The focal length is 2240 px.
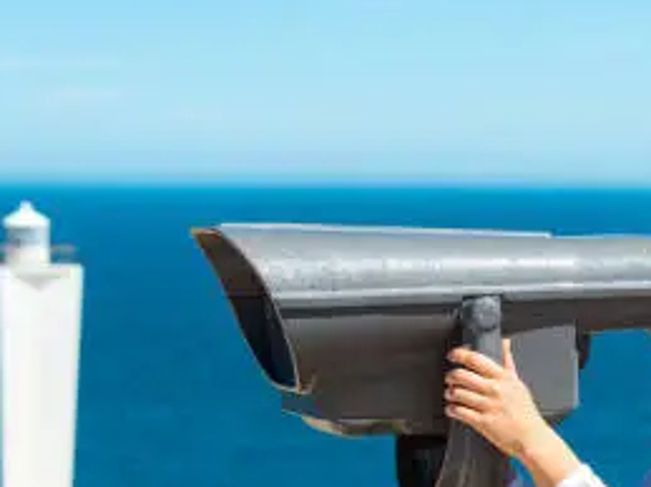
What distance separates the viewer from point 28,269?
1667 centimetres

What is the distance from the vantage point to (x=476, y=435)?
2067mm

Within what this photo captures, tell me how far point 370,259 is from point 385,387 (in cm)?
13

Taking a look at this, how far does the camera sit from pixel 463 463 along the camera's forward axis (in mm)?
2080

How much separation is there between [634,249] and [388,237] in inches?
10.4

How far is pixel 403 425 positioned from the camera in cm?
210

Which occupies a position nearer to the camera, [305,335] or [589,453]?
[305,335]

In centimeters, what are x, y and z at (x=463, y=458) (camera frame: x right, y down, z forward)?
(13, 20, 208)

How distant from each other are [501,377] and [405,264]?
0.14 meters

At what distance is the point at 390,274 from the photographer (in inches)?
80.2

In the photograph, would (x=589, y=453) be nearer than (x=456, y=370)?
No

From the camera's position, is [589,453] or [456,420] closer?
[456,420]

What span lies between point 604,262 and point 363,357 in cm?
26

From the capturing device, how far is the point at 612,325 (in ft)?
7.13

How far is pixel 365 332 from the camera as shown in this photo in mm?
2042

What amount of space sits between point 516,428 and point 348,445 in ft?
157

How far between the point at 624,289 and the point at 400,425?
0.84ft

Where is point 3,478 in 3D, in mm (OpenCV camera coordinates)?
(-2425, 1777, 17154)

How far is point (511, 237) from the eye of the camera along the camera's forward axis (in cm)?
211

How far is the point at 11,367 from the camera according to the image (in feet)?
55.1

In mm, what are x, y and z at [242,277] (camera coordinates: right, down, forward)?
(-82, 34, 2233)
